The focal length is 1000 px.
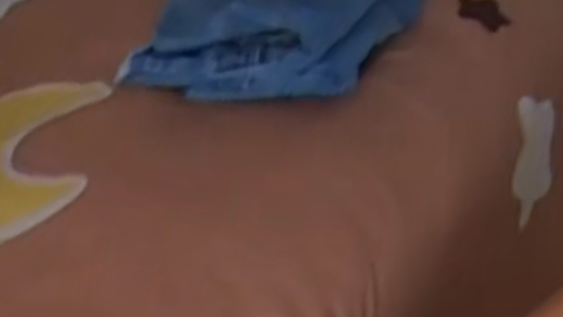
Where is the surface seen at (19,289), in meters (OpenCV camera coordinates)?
(-0.159, 0.080, 0.607)

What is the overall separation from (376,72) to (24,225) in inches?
11.41

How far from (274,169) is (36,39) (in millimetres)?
349

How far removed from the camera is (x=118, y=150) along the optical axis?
0.722 m

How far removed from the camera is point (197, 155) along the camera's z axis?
711mm

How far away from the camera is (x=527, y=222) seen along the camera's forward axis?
840 mm

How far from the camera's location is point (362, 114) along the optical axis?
29.12 inches

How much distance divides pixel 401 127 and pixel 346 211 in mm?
106

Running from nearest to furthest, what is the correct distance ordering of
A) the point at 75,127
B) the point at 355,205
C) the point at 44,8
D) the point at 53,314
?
the point at 53,314
the point at 355,205
the point at 75,127
the point at 44,8

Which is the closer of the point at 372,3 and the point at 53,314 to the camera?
the point at 53,314

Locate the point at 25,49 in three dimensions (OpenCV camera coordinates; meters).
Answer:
(-0.237, -0.101, 0.924)

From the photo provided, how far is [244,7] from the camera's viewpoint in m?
0.757

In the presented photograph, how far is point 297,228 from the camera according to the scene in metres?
0.640

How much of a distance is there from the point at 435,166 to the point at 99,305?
0.947 feet

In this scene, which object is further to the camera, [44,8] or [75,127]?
[44,8]

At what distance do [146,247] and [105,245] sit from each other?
2.7 centimetres

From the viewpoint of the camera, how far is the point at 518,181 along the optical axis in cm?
81.8

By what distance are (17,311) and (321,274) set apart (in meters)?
0.183

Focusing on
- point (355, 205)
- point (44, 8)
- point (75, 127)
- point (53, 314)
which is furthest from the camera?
point (44, 8)

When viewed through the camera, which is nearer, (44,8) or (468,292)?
(468,292)

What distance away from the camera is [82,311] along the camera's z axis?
590 mm

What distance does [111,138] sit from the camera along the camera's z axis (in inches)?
28.88

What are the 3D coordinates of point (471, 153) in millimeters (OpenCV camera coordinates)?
(152, -4, 800)
